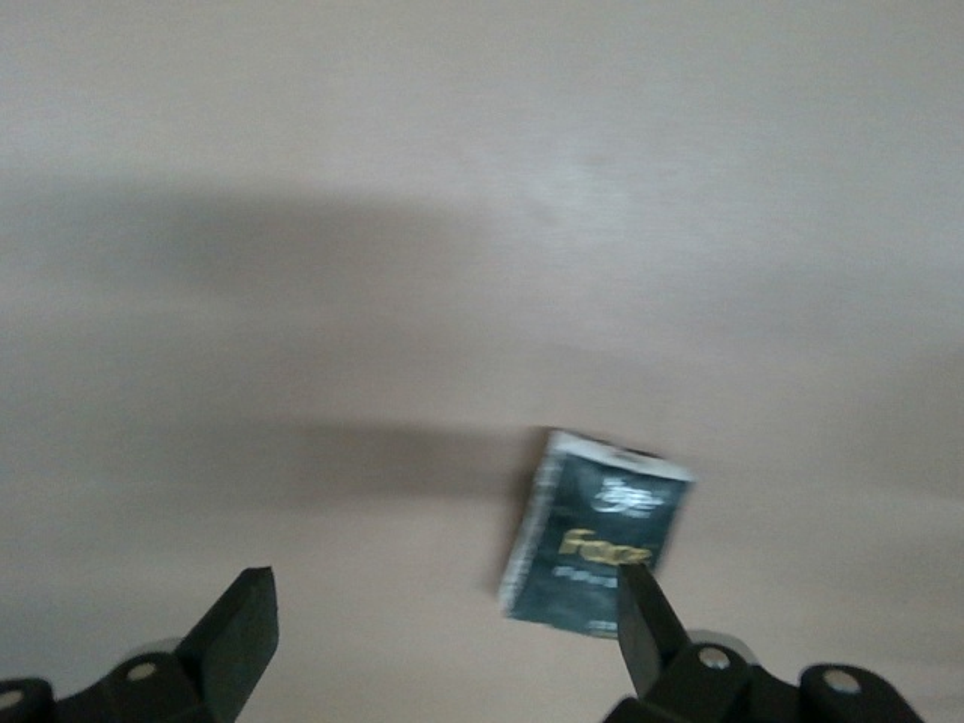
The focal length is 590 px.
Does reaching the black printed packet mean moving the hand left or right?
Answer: right
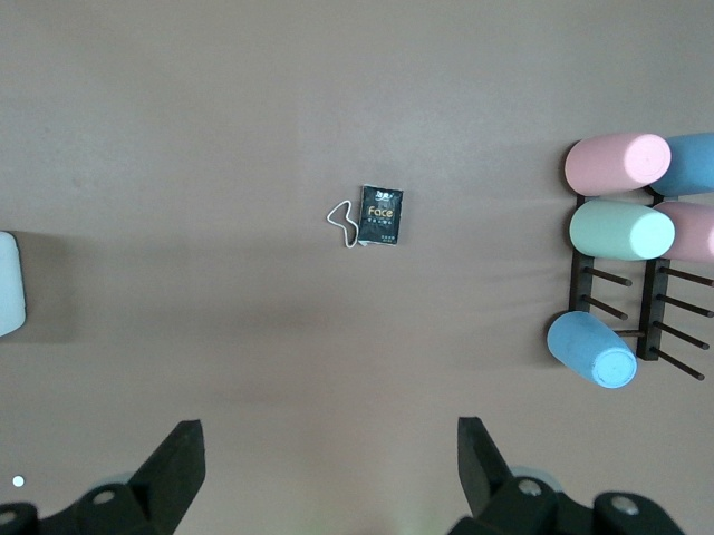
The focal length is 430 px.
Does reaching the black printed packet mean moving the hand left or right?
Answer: right
